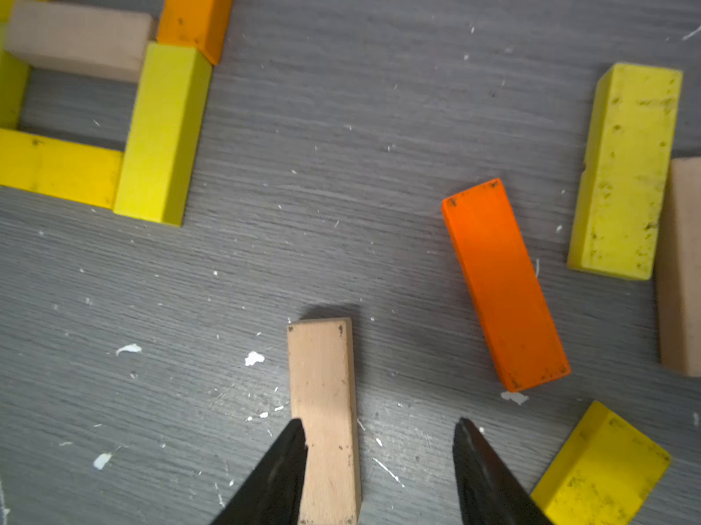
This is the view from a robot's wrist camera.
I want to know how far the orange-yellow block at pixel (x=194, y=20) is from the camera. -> The camera is 15.9 cm from the orange-yellow block at pixel (x=194, y=20).
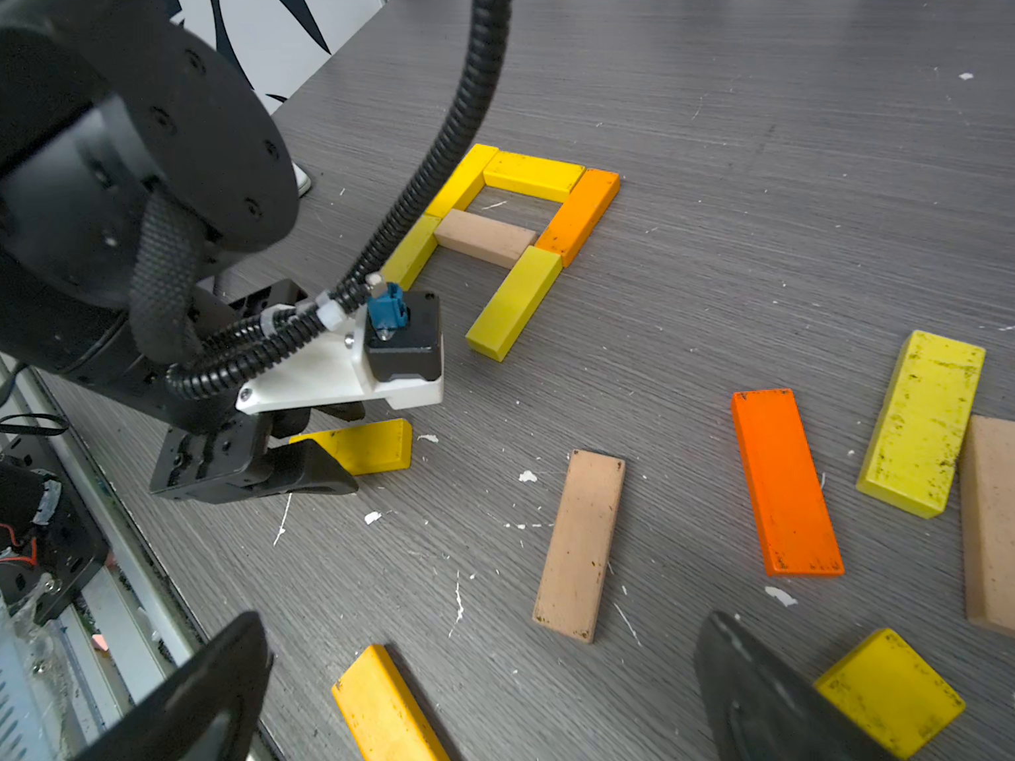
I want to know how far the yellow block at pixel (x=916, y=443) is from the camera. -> The camera is 21.0 cm from the yellow block at pixel (x=916, y=443).
